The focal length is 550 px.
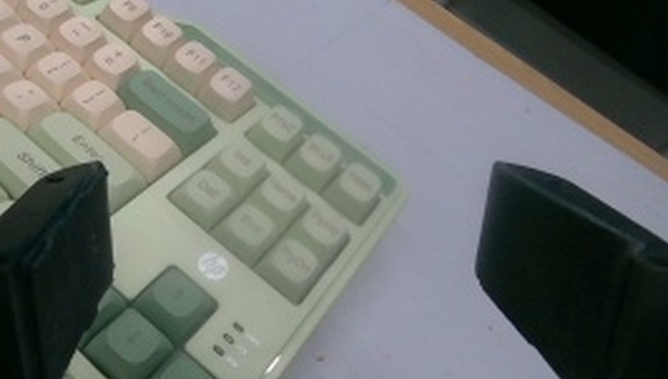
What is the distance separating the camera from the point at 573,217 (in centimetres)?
8.4

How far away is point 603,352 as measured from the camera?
0.08 meters

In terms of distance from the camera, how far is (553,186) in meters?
0.09

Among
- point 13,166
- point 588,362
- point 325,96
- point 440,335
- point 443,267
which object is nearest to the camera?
point 588,362

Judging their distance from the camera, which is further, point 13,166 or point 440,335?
point 440,335

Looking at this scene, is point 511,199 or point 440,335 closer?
point 511,199

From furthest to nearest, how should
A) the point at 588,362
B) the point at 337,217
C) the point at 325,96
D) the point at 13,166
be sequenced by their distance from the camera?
1. the point at 325,96
2. the point at 337,217
3. the point at 13,166
4. the point at 588,362

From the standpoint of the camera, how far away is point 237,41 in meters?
0.31

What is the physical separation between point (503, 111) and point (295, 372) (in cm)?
26.4

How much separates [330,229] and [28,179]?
0.10 meters

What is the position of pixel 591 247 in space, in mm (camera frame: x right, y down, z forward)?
(35, 8, 81)

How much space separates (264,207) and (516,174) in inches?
4.37

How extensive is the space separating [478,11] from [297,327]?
63.92 inches

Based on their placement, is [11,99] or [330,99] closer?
[11,99]

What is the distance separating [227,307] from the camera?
16.9 cm

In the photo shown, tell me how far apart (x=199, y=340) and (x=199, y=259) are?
0.089ft

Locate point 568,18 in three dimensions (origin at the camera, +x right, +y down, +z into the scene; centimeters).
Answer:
(61.6, -45.6, 154.9)

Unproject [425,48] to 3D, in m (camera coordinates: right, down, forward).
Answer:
(0.064, -0.101, 0.402)

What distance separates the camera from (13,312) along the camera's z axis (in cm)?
6.1

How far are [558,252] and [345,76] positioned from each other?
0.26m

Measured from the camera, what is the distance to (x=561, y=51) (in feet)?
5.23

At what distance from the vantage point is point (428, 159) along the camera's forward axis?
12.48 inches

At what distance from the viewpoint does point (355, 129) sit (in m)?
0.30
